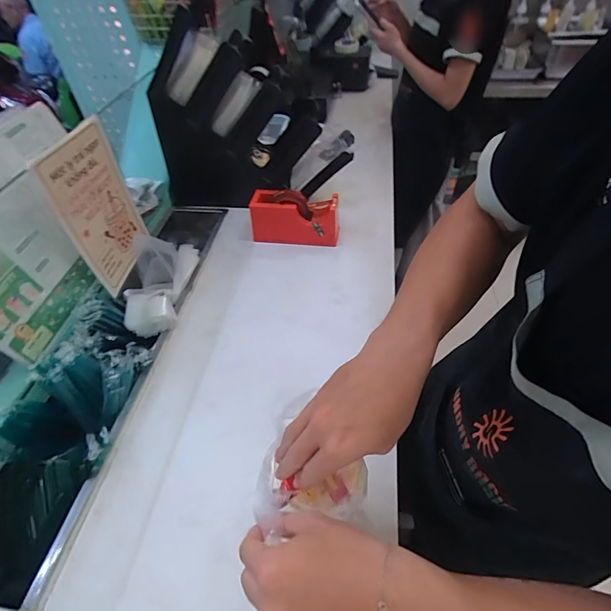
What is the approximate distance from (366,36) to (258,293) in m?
1.37

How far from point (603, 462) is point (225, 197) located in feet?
3.09

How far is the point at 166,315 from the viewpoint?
2.380ft

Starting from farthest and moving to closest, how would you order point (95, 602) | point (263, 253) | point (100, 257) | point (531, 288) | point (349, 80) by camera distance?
1. point (349, 80)
2. point (263, 253)
3. point (100, 257)
4. point (95, 602)
5. point (531, 288)

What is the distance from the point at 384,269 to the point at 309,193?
0.32m

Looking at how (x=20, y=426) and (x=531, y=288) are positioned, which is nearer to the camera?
(x=531, y=288)

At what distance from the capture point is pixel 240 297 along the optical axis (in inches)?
31.47

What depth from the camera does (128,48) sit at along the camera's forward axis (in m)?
1.95

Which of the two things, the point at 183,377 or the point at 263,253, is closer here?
the point at 183,377

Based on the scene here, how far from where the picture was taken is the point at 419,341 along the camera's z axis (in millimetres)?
309

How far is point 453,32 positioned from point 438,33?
0.04m

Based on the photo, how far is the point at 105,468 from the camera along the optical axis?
571 millimetres

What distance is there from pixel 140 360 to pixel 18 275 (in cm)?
24.5

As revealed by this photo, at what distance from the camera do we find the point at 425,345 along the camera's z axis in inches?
12.14

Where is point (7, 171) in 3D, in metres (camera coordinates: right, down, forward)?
(-0.500, -0.225, 0.637)

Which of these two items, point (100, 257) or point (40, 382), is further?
point (100, 257)

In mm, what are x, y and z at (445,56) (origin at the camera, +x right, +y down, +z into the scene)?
(380, -675, 1028)

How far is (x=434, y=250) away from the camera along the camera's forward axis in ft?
1.25

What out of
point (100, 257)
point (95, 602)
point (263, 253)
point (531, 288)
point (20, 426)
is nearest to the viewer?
point (531, 288)

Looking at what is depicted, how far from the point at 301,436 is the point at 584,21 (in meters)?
2.20

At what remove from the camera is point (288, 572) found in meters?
0.26

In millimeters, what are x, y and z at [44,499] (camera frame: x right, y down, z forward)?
(-397, 297, 578)

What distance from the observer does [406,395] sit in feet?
0.98
